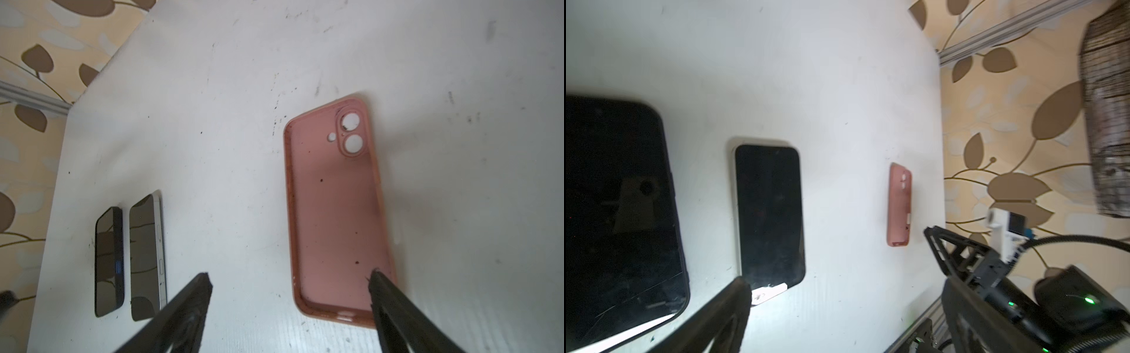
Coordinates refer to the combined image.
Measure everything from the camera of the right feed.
- lateral offset of the phone seen at <768, 214> from the gripper fingers? Use a full sentence.
- The off-center distance of the phone seen at <768, 214> from the gripper centerline is 3.2 inches to the left.
- lateral offset of the case seen at <899, 207> from the gripper fingers? Use a full sentence.
- The off-center distance of the case seen at <899, 207> from the gripper centerline is 4.4 inches to the right.
- What is the forward (approach-axis) distance from the jaw tips to the case seen at <899, 207>? Use a full sentence.
- Measured along the approach axis, the fingertips are short of the case seen at <899, 207> by 10.9 inches.
